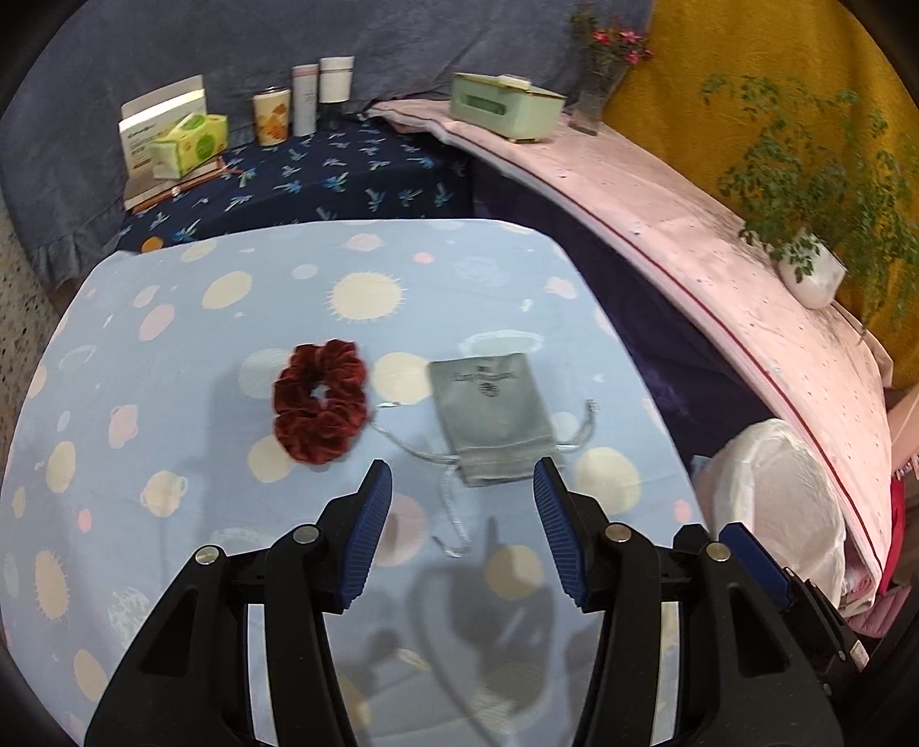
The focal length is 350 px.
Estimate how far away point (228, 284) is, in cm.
27.9
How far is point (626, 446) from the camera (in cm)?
24.3
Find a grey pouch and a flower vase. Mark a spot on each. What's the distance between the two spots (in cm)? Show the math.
Grey pouch: at (489, 405), depth ≈ 24.1 cm
Flower vase: at (595, 89), depth ≈ 73.4 cm
Difference in the image plane ≈ 93.7 cm
Depth difference = 73.4 - 24.1 = 49.3 cm
Distance = √(difference in the image plane² + depth difference²) = √(93.7² + 49.3²) = 105.9 cm
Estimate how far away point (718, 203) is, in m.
0.713
